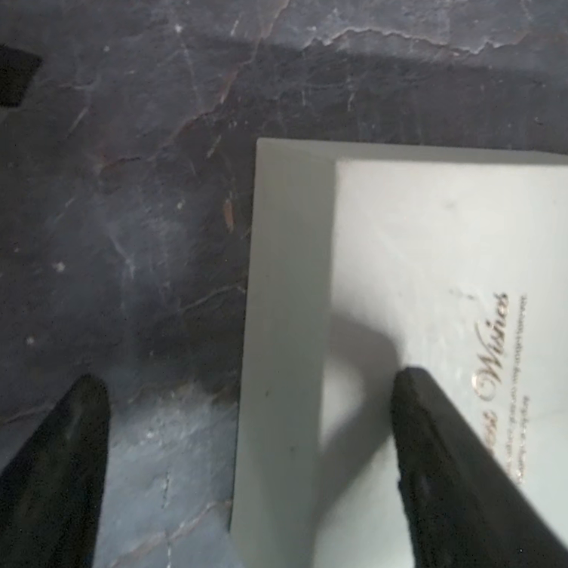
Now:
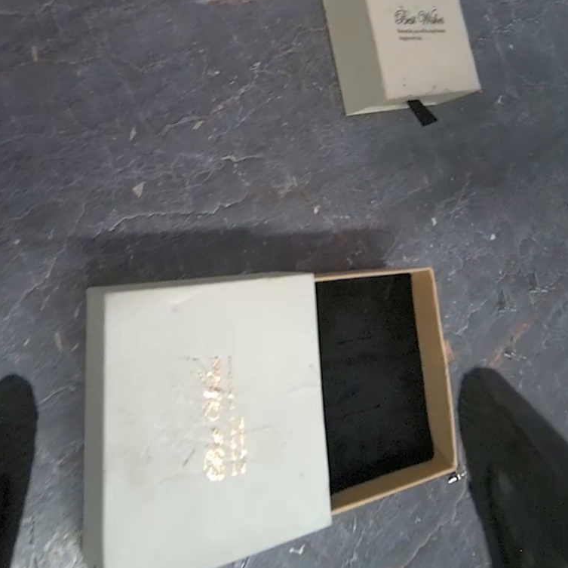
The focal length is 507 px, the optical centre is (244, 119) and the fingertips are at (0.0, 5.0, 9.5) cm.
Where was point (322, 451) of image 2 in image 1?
out of view
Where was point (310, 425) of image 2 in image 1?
out of view
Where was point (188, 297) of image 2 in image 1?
[473, 187]
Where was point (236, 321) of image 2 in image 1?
[541, 240]
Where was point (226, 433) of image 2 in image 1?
[498, 418]
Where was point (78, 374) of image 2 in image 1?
[247, 272]
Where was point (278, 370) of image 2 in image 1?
out of view
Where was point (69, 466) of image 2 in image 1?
[226, 405]
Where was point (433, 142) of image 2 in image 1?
out of view
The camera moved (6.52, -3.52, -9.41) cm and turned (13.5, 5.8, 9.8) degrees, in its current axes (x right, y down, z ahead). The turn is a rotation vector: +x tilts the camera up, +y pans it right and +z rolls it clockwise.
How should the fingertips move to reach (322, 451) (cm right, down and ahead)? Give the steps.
Match in image 1: out of view, so can't triangulate
Depth ≈ 20.9 cm
Right of the camera ≈ 3.2 cm
Down from the camera ≈ 12.9 cm
From the fingertips = (right, down, depth) − fingertips = (3.2, 12.9, 20.9) − (0.0, 5.0, 9.5) = (3.2, 7.9, 11.4) cm
If I closed now, would that point be between the fingertips? no
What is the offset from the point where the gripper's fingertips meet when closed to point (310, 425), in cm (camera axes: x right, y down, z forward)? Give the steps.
Match in image 1: out of view, so can't triangulate
Depth ≈ 20.9 cm
Right of the camera ≈ 2.7 cm
Down from the camera ≈ 11.8 cm
From the fingertips = (right, down, depth) − fingertips = (2.7, 11.8, 20.9) − (0.0, 5.0, 9.5) = (2.7, 6.8, 11.4) cm
If I closed now, would that point be between the fingertips? no
